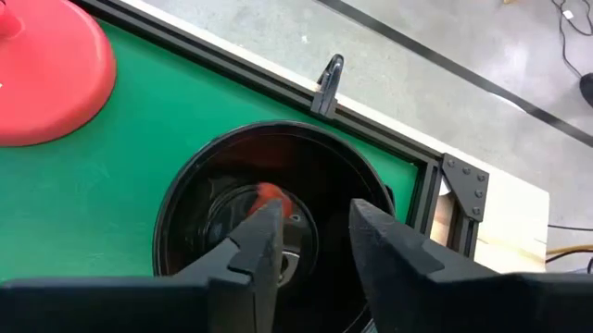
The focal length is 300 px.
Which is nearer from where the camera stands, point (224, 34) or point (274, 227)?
point (274, 227)

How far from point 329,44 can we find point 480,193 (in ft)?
4.047

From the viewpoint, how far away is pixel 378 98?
137.9 cm

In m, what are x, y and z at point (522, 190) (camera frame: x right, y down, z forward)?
(0.281, 0.030, 0.368)

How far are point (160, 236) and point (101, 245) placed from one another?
0.135 m

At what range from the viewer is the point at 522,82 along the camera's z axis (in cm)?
164.3

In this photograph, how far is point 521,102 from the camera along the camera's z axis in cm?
159.8

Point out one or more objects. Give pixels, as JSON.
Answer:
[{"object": "blurred red candy", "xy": [270, 196]}]

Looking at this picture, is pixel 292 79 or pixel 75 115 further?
pixel 292 79

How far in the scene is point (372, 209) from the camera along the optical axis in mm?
94

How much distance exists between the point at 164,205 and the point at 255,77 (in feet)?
0.636

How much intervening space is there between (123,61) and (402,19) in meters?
1.608

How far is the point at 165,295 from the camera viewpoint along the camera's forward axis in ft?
0.113

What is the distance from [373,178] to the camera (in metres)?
0.198

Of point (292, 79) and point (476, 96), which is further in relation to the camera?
point (476, 96)

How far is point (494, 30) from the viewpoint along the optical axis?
1.709 m

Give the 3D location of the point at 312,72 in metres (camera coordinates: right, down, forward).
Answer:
(0.079, -0.415, 1.337)

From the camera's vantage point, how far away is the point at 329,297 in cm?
21.4
